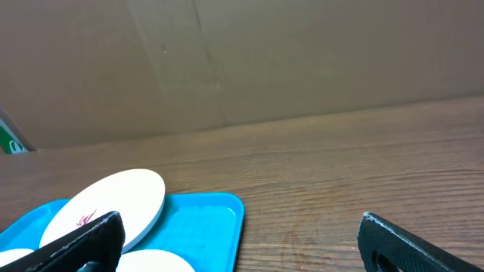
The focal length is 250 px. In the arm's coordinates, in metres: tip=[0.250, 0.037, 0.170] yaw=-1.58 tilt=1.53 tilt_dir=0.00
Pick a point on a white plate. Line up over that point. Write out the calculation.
White plate: at (114, 199)
Where the gripper would land: below the image
Offset right in the image ≈ -0.261 m
Offset up in the image ≈ 0.262 m
Image right, in the arm's axes = (cos(yaw), sin(yaw)) = (cos(-1.58), sin(-1.58)) = (-0.009, -1.000)
Image up, in the arm's axes = (-sin(yaw), cos(yaw)) = (1.000, -0.009)
Move = offset right × image right + offset up × image up = -0.261 × (-0.009, -1.000) + 0.262 × (1.000, -0.009) = (0.264, 0.259) m
Goal = tip + move = (0.250, 0.037) + (0.264, 0.259) = (0.514, 0.296) m
Distance to move = √(0.264² + 0.259²) = 0.370 m
Lined up before the move (within 0.02 m)? 0.370 ≥ 0.02, so no
